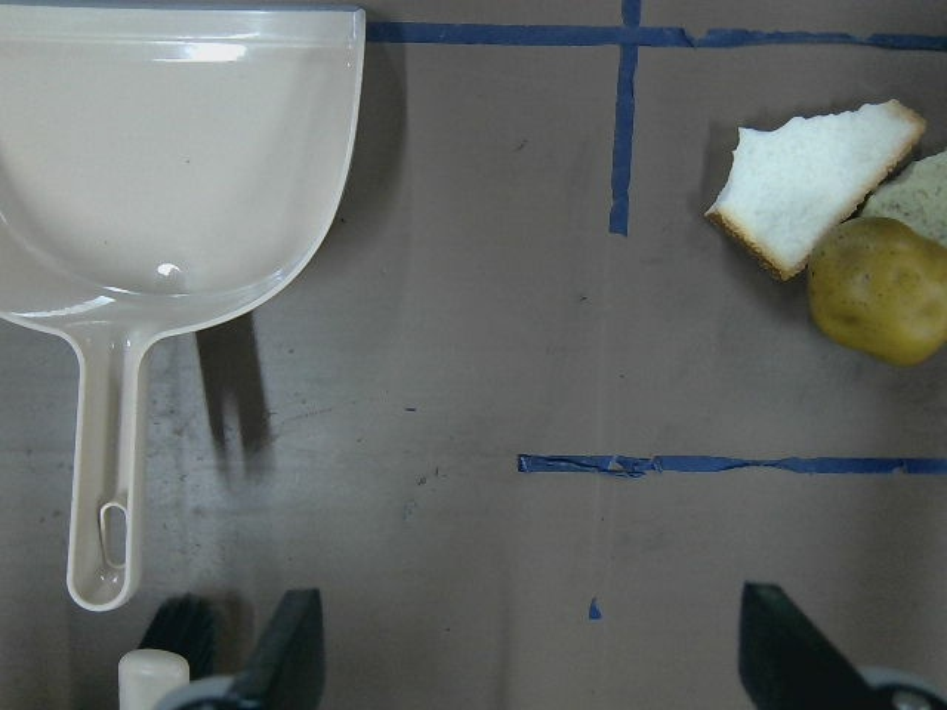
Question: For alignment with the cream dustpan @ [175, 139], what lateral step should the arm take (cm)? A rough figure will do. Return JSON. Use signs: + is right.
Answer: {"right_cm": -18}

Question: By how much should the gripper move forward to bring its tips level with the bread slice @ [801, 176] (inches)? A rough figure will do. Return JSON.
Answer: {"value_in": 9}

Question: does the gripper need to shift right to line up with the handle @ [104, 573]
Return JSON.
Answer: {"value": false}

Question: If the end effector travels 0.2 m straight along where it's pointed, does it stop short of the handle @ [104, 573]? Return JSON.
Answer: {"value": false}

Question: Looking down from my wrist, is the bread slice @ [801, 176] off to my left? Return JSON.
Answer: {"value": false}

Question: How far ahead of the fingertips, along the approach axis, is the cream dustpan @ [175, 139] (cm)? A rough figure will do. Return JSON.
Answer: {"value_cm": 23}

